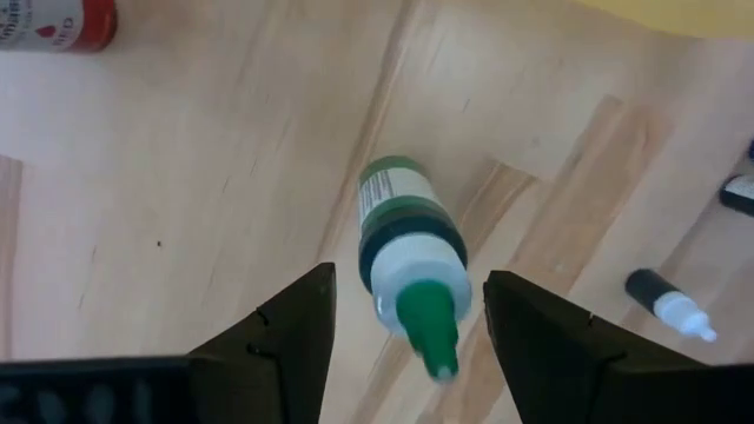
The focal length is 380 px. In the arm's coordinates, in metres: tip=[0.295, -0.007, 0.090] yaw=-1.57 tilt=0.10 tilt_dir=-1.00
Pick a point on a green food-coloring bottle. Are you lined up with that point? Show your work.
Green food-coloring bottle: pixel (404, 240)
Where the gripper would land: (415, 282)
Offset right in the picture ≈ -0.003 m
Offset up in the picture ≈ 0.012 m
Picture right, in the arm's axes = (cos(yaw), sin(yaw)) = (cos(-1.57), sin(-1.57)) = (0.001, -1.000)
Picture up, in the arm's axes = (-sin(yaw), cos(yaw)) = (1.000, 0.001)
Move = offset right * picture right + offset up * picture up = -0.003 * (0.001, -1.000) + 0.012 * (1.000, 0.001) = (0.012, 0.003) m
Target = tip + move = (0.295, -0.007) + (0.012, 0.003) = (0.307, -0.004) m
Length of the move = sqrt(0.012^2 + 0.003^2) = 0.012 m
Lined up (within 0.02 m)? 0.012 < 0.02, so yes
